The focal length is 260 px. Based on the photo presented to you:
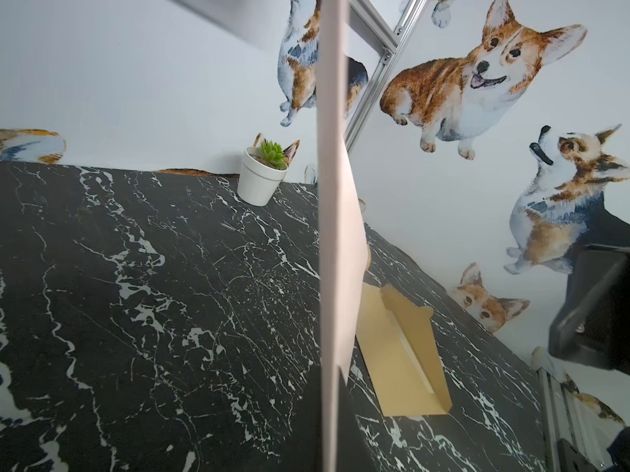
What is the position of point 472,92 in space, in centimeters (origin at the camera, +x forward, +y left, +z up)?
(61.5, -38.3, 32.7)

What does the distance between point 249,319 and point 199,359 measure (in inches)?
2.82

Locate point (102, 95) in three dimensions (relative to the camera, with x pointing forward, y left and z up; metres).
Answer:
(0.388, 0.303, 0.189)

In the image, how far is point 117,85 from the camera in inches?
15.46

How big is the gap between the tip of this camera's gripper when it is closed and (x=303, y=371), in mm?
233

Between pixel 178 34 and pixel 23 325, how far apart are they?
1.299 feet

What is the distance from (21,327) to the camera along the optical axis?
22.5cm

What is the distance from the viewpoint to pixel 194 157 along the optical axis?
53.5 centimetres

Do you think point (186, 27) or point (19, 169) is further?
point (186, 27)

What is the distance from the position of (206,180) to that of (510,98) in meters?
0.683

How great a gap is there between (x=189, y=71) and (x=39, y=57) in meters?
0.176

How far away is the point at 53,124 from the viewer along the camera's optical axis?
372 mm

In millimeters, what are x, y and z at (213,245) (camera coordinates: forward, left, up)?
(400, 149, -12)

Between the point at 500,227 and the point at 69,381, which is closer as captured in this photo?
the point at 69,381

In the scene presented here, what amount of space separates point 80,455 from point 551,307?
78.1cm

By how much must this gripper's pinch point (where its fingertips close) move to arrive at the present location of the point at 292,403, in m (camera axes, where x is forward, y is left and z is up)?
(0.178, 0.027, -0.112)

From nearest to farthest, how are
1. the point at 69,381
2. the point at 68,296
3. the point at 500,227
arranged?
the point at 69,381 → the point at 68,296 → the point at 500,227

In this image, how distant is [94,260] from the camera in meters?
0.297

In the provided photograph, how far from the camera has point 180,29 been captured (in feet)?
1.315

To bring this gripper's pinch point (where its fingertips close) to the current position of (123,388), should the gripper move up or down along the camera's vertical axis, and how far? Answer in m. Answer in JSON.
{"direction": "down", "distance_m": 0.067}

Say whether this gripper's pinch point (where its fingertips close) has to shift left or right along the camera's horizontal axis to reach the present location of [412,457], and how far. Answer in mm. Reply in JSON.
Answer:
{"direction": "right", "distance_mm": 102}

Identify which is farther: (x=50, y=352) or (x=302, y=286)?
(x=302, y=286)

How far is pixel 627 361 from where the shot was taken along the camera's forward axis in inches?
5.43

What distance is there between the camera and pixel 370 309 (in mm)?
454

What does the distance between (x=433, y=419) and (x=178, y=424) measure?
0.976ft

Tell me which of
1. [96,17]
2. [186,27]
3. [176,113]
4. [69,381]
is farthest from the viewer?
[176,113]

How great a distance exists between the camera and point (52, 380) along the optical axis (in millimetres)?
208
